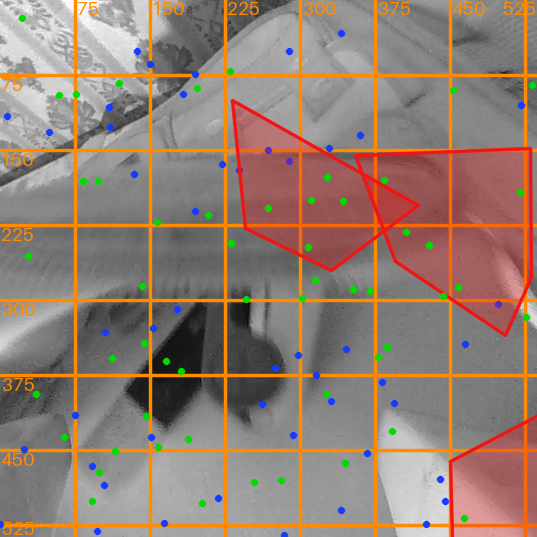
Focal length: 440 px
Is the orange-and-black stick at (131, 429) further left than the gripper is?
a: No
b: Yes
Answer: b
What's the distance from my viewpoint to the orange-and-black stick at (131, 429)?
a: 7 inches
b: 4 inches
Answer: a
